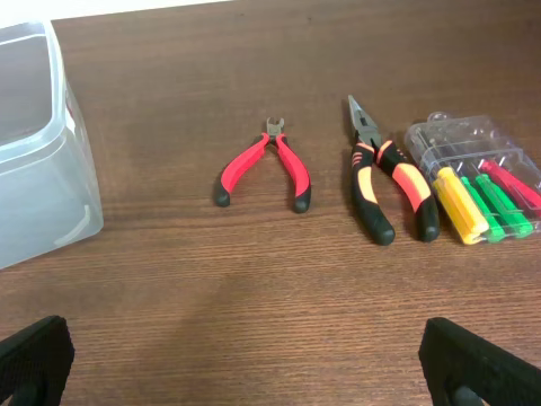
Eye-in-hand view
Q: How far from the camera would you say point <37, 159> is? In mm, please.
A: roughly 184 mm
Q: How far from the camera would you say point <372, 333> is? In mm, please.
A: roughly 216 mm
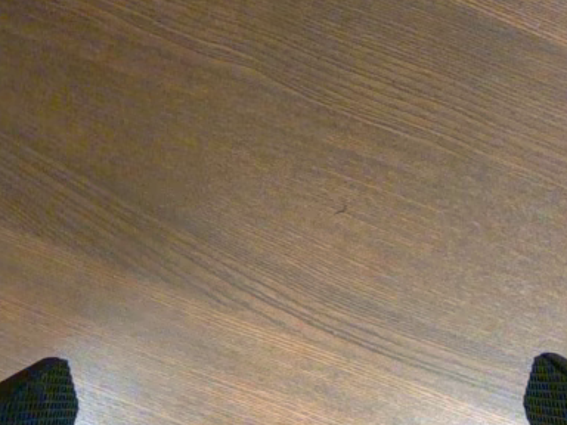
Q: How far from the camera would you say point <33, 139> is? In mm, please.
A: roughly 380 mm
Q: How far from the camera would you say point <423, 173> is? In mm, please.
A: roughly 361 mm
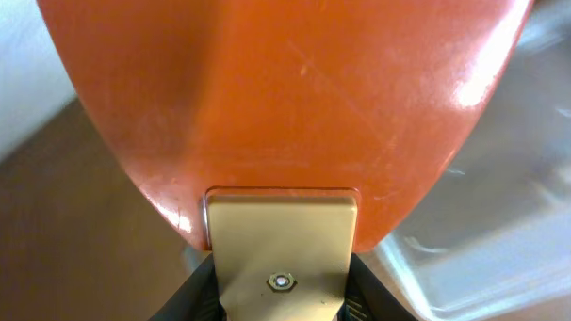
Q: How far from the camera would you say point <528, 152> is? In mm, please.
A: roughly 313 mm
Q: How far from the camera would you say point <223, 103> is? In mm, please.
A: roughly 67 mm
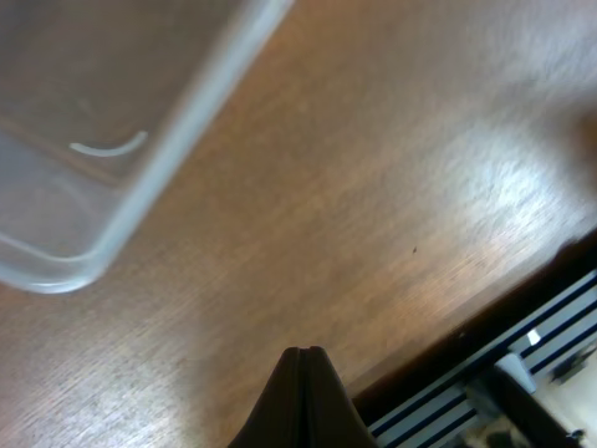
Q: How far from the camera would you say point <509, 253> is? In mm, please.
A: roughly 283 mm
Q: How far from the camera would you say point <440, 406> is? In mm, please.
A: roughly 308 mm
